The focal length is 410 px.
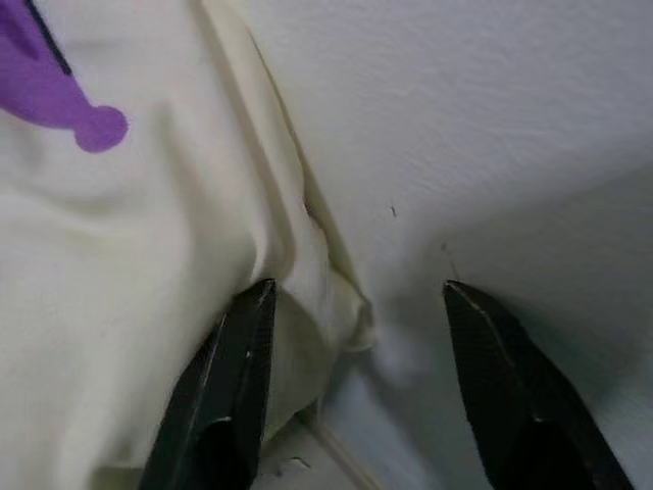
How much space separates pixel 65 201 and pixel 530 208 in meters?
0.112

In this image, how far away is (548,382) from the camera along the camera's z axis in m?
0.074

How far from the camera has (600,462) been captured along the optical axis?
6.4 cm

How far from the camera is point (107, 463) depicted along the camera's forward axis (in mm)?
89

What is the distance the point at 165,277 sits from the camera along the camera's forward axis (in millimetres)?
89

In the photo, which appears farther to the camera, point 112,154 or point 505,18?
point 112,154

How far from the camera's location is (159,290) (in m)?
0.087

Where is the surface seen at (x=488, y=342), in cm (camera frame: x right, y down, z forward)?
(3.3, 2.1, 8.4)

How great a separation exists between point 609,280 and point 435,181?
0.040 meters

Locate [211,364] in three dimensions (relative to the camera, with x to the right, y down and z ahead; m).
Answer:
(-0.021, 0.023, 0.077)

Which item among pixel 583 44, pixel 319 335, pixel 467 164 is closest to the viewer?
pixel 583 44

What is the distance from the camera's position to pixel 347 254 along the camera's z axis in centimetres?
14.3

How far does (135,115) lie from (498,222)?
0.302ft

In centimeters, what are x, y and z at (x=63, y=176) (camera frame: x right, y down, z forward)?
(-6.9, -1.7, 10.9)

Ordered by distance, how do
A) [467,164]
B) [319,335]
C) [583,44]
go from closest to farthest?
[583,44] < [467,164] < [319,335]

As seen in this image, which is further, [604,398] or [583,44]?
[604,398]

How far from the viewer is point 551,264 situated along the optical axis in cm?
8.8

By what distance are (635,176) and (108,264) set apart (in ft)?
0.359

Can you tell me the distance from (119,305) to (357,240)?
0.236 ft

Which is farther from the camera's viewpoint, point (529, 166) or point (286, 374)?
point (286, 374)

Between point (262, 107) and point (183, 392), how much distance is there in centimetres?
7.1

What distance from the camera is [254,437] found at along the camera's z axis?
70 millimetres

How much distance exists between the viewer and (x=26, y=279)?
0.343 feet
